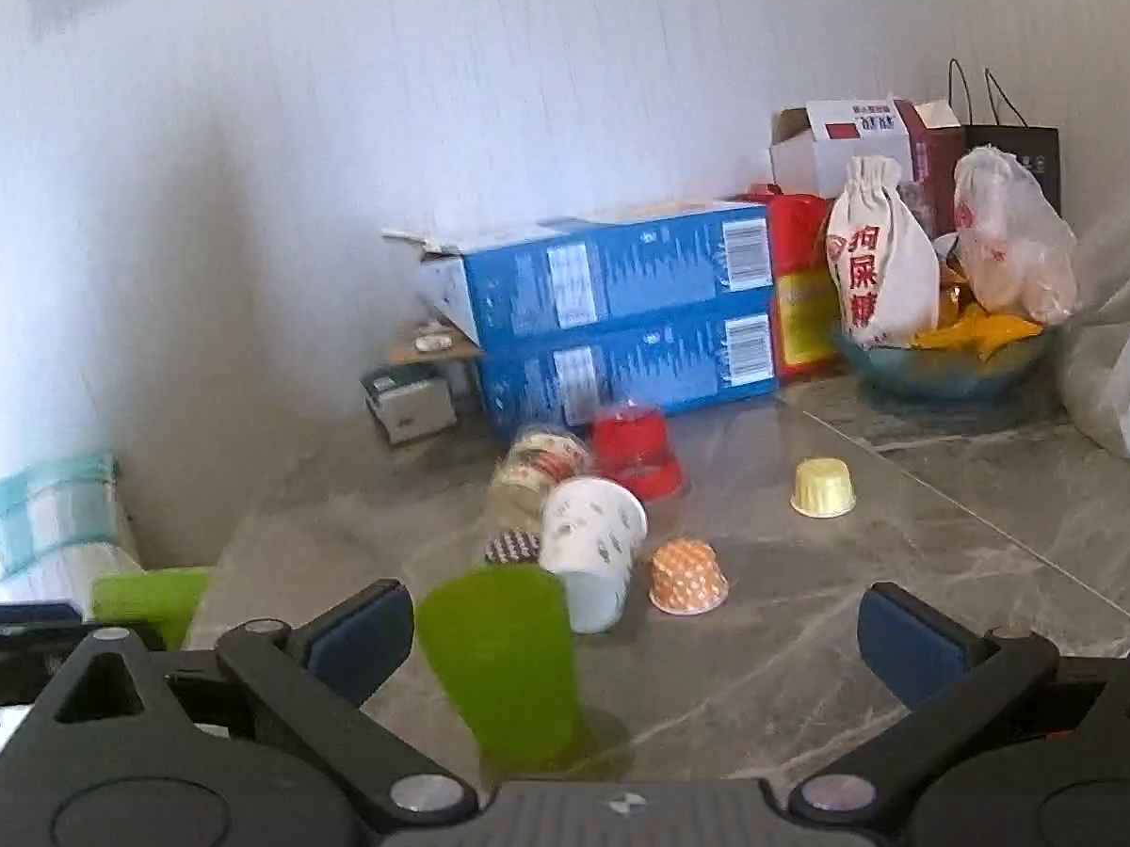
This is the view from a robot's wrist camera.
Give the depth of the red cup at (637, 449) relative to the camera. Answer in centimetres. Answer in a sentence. In this image, the depth of the red cup at (637, 449) is roughly 55.4 cm.
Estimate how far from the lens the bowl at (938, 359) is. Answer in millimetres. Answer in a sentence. In this image, the depth of the bowl at (938, 359) is roughly 586 mm.
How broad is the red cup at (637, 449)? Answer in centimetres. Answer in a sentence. The red cup at (637, 449) measures 6.2 cm across.
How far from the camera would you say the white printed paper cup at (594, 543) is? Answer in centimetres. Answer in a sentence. From where the picture was taken, the white printed paper cup at (594, 543) is about 41.3 cm away.
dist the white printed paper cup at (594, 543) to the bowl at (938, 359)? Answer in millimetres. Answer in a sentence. distance from the white printed paper cup at (594, 543) to the bowl at (938, 359) is roughly 364 mm
